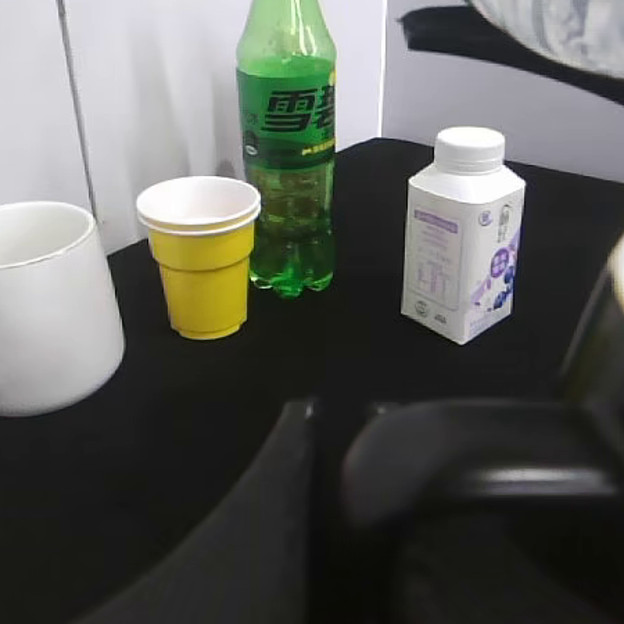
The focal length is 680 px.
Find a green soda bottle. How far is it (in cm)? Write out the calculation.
Pixel: (287, 47)
Edges: (241, 128), (334, 128)
Size in pixels = 334 - 241 = 93 px
Actual size: about 5.7 cm
Distance = focal length * actual size / size in pixels = 680 * 5.7 / 93 = 41.7 cm
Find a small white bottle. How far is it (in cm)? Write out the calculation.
Pixel: (466, 200)
Edges: (455, 340), (471, 128)
Size in pixels = sqrt((471 - 455)^2 + (340 - 128)^2) = 213 px
Actual size: about 12.6 cm
Distance = focal length * actual size / size in pixels = 680 * 12.6 / 213 = 40.2 cm
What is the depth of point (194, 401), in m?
0.367
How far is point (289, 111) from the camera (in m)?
0.400
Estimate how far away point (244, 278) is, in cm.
42.3
